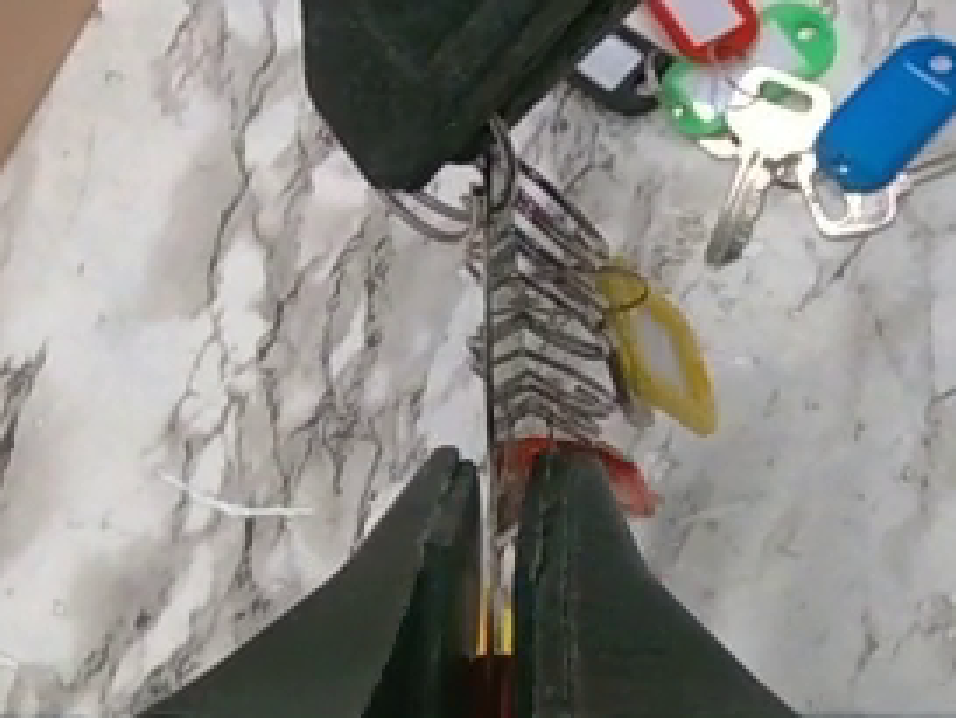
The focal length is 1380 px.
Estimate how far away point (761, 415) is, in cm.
31.8
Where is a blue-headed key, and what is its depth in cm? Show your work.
Location: (898, 110)
Endpoints: (864, 80), (926, 142)
Span in the image = sqrt((926 - 864)**2 + (142 - 80)**2) = 88 px
Physical span ~ 2.2 cm
Distance from the camera = focal length * physical span / span in the image = 1380 * 2.2 / 88 = 34.5 cm
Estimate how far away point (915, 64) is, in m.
0.341
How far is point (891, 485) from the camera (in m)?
0.308
